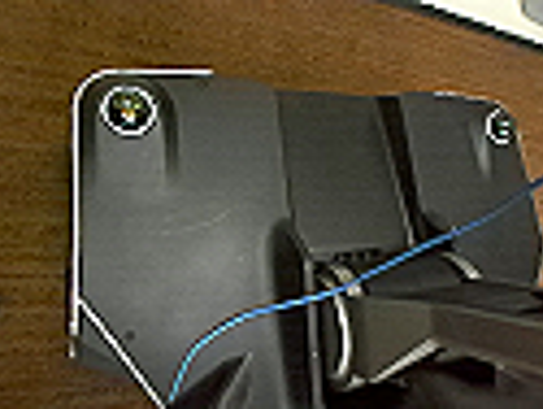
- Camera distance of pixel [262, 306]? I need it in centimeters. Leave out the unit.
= 42.6
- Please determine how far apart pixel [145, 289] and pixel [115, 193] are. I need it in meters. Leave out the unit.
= 0.104
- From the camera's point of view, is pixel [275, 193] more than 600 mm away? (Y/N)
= N.
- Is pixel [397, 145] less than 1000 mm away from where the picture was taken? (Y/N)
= Y.
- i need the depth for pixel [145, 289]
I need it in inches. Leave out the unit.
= 16.2
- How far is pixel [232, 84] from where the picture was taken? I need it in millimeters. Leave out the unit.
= 487
